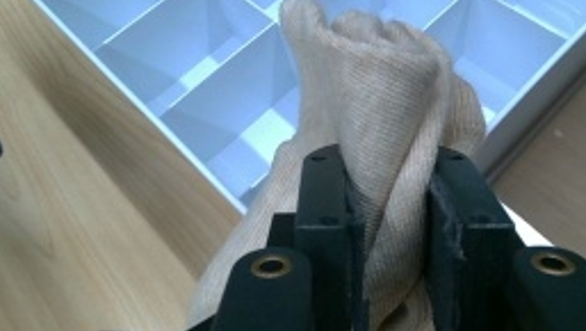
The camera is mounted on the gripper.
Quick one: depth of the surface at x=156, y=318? 25.8 cm
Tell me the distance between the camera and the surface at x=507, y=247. 6.6 cm
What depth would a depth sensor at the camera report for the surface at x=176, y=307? 25.9 cm
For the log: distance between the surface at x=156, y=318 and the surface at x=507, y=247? 22.5 cm
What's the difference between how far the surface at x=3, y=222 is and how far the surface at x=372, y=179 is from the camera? 22.3 cm
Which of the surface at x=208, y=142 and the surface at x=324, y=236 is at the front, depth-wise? the surface at x=324, y=236
